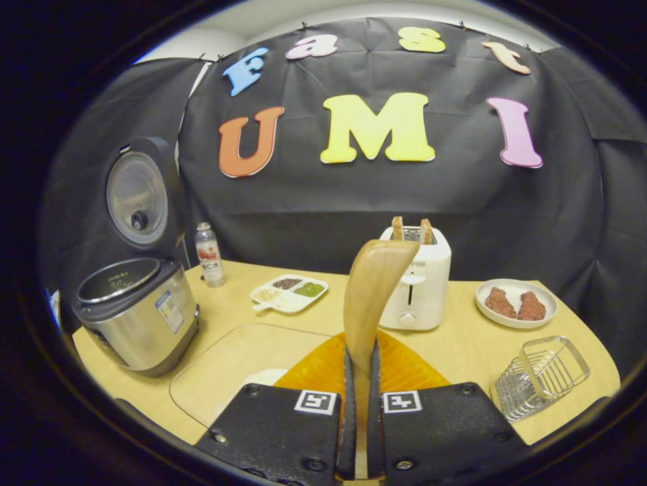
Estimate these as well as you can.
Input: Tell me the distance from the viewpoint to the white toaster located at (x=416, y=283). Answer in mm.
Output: 300 mm
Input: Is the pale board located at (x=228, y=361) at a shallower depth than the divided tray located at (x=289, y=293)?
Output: Yep
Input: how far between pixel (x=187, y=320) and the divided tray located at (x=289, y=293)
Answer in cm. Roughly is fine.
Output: 26 cm
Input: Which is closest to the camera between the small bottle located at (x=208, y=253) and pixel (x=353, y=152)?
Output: The small bottle located at (x=208, y=253)
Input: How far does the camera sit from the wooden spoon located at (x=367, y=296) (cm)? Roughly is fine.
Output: 10 cm
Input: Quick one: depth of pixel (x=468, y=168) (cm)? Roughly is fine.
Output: 50 cm
